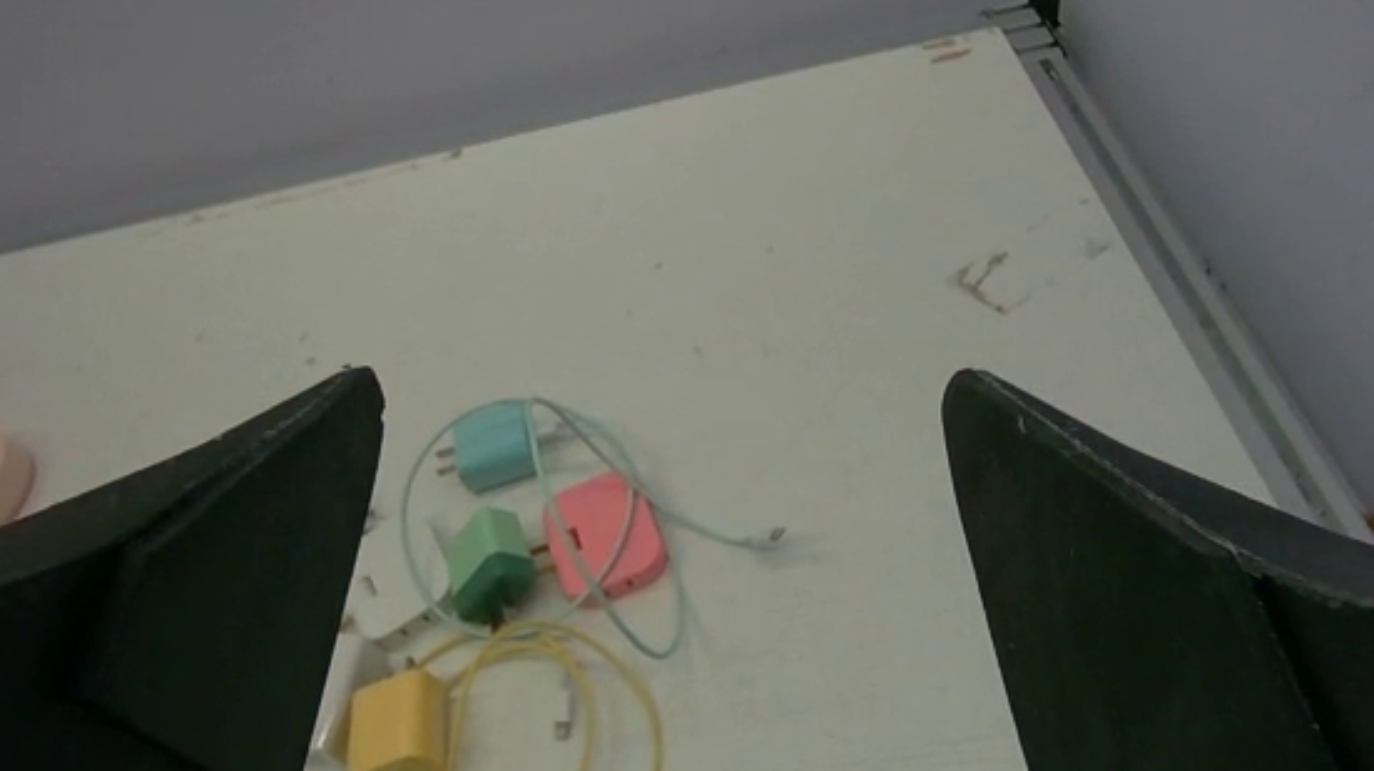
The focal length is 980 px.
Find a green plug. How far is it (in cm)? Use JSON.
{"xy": [474, 563], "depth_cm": 49.0}
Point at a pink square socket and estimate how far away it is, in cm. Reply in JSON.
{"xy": [603, 540], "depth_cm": 50.5}
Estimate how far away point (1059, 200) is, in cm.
62.1
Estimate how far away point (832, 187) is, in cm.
67.4
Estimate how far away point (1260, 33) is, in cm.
50.4
